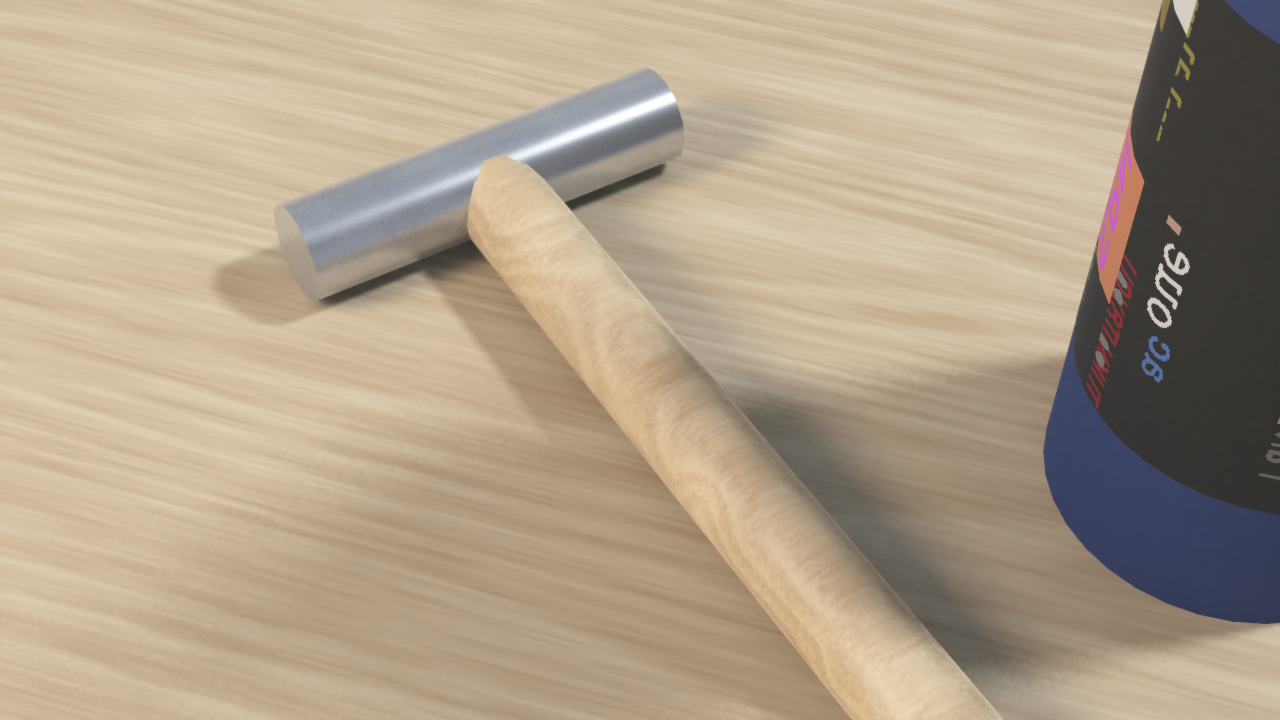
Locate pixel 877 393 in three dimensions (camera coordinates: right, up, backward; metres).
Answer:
(0.060, -0.008, -0.504)

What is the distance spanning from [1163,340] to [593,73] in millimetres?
224

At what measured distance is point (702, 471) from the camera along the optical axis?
45.6 cm

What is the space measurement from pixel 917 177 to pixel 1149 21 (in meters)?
0.107

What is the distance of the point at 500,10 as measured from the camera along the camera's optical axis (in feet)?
1.983

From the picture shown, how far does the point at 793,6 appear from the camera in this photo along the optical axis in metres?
0.610

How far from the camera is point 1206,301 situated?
400 millimetres

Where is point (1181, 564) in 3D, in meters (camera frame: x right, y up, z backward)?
(0.122, -0.046, -0.451)

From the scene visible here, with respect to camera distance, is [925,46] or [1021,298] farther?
[925,46]

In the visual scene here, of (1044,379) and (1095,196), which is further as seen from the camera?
(1095,196)

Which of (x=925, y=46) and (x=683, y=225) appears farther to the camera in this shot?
(x=925, y=46)

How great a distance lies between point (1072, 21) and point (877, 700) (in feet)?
0.890

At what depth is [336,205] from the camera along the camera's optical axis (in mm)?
506

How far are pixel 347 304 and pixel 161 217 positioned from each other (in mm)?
62

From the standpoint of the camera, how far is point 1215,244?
39.0cm

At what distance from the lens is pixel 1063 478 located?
473mm

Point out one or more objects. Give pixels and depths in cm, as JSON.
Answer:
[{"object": "hammer", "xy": [635, 367], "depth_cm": 47.5}]

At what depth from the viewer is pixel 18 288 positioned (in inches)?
20.48
